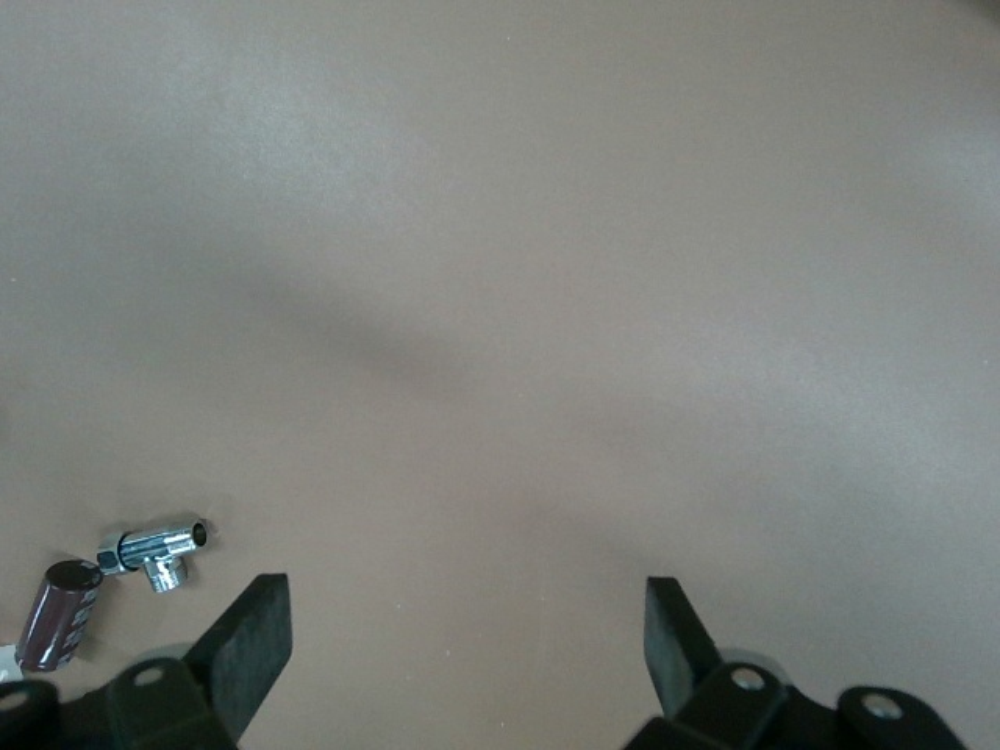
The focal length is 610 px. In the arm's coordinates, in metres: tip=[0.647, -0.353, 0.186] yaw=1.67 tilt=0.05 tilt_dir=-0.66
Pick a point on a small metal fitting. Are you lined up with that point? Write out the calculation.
Small metal fitting: at (153, 550)
Going straight down, the gripper lands at: (499, 448)
Gap right in the image ~ -0.205 m
Gap up in the image ~ -0.057 m
Image right, in the arm's axes = (cos(yaw), sin(yaw)) = (cos(1.67), sin(1.67)) = (-0.099, 0.995)
Image up, in the arm's axes = (-sin(yaw), cos(yaw)) = (-0.995, -0.099)
Move = gap right * image right + gap up * image up = -0.205 * (-0.099, 0.995) + (-0.057) * (-0.995, -0.099) = (0.077, -0.198) m
Target = tip + move = (0.647, -0.353) + (0.077, -0.198) = (0.724, -0.551) m
Distance to move = sqrt(0.077**2 + (-0.198)**2) = 0.212 m
Lined up (within 0.02 m)? 0.212 >= 0.02, so no
